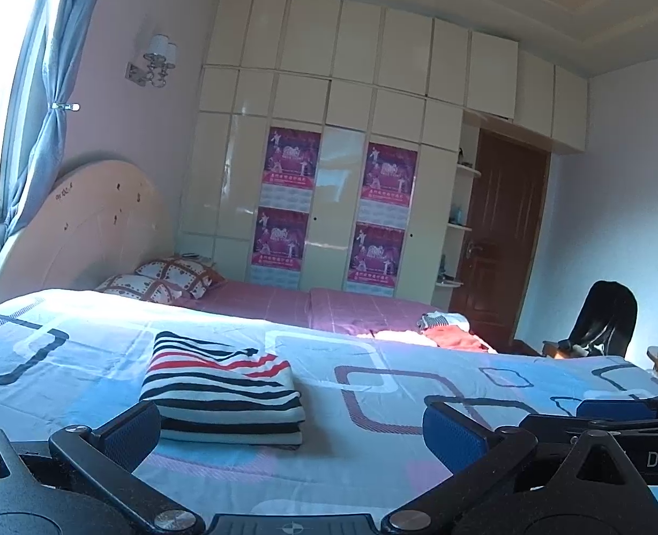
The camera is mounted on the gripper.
Query: Estimate the distance that separates the blue patterned quilt at (x=401, y=362) and the spot at (x=125, y=305).
Result: That's roughly 0.70 meters.
Query: How far from the camera would you say the black chair at (x=604, y=319) is?
Result: Roughly 2.61 meters.
Query: Camera-to-blue patterned quilt at (x=401, y=362) range?
Result: That's 0.90 meters.
Query: Tell me the distance between the camera and the spot at (x=125, y=305).
Result: It's about 0.94 meters away.
Query: The spot at (x=487, y=214) or the spot at (x=583, y=355), farther from camera?
Result: It would be the spot at (x=487, y=214).
Query: Say the depth of the spot at (x=16, y=155).
Result: The depth is 1.08 meters.
Query: What depth does the camera see the spot at (x=495, y=1) at?
Result: The depth is 2.45 meters.
Query: distance from camera to the spot at (x=297, y=67)?
Result: Estimated at 2.88 meters.
